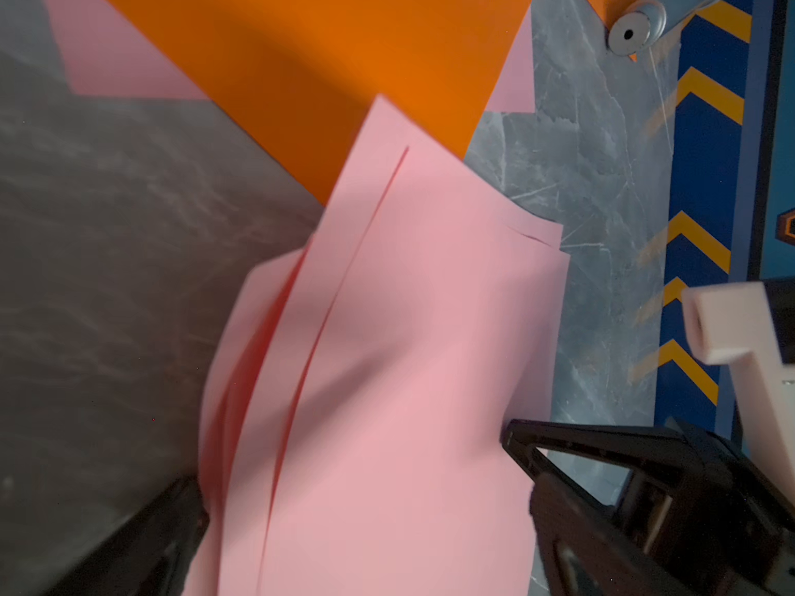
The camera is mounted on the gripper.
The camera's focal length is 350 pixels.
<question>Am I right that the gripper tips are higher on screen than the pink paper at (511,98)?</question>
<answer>no</answer>
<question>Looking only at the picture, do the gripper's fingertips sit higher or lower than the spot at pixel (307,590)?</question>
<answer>higher</answer>
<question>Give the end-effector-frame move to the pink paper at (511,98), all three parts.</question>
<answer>right 75 millimetres, up 94 millimetres, forward 143 millimetres</answer>
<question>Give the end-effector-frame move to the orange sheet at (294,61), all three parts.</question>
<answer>left 22 millimetres, up 100 millimetres, forward 62 millimetres</answer>
